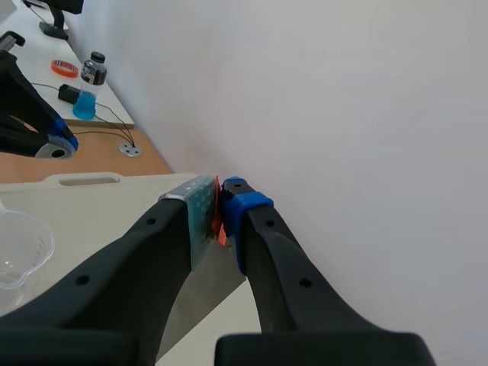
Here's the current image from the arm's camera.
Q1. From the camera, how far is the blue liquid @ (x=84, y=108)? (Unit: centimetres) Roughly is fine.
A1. 97 centimetres.

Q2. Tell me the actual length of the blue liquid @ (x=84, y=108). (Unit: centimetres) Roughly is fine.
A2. 9 centimetres.

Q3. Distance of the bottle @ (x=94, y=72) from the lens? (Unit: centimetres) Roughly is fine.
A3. 89 centimetres.

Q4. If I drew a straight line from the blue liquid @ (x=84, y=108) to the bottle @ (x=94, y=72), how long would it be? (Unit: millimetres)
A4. 139 millimetres.

